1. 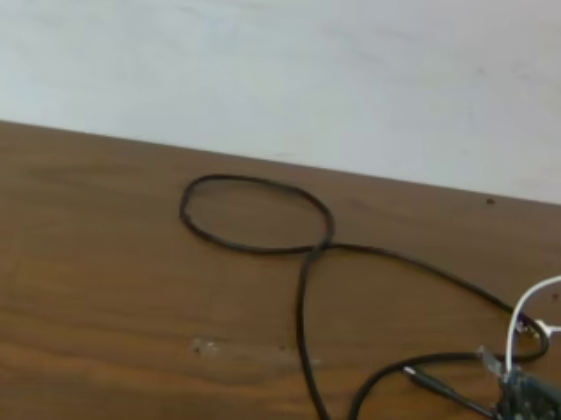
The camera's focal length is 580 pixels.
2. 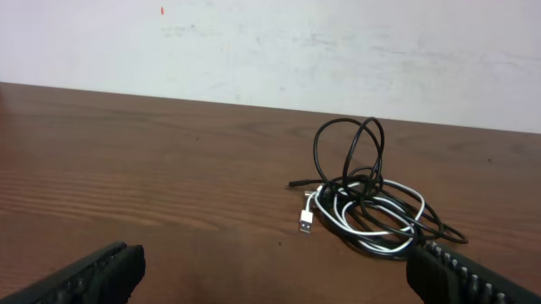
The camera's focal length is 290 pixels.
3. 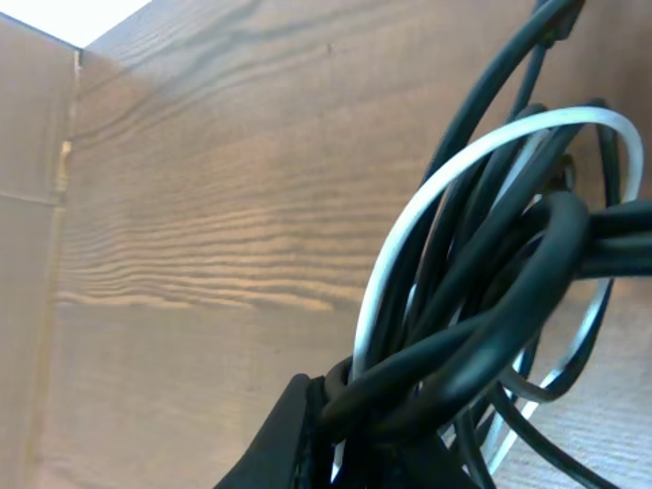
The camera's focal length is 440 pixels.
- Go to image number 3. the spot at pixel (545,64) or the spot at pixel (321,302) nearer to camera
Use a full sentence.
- Checking the spot at pixel (545,64) against the spot at pixel (321,302), the one with less depth is the spot at pixel (545,64).
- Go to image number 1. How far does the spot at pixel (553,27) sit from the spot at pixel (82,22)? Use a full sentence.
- The distance from the spot at pixel (82,22) to the spot at pixel (553,27) is 456 mm.
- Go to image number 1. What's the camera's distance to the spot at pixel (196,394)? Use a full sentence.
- The camera sees the spot at pixel (196,394) at a depth of 317 mm.
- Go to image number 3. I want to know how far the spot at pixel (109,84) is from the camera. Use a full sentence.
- Along the camera's viewing axis, the spot at pixel (109,84) is 564 mm out.
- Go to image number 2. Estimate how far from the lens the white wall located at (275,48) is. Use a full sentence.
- Along the camera's viewing axis, the white wall located at (275,48) is 539 mm out.
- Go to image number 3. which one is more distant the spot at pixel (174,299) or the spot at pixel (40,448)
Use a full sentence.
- Ranking the spot at pixel (174,299) and the spot at pixel (40,448) by depth, the farther comes out as the spot at pixel (40,448).
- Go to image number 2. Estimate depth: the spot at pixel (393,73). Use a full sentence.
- Judging by eye, the spot at pixel (393,73) is 558 mm from the camera.
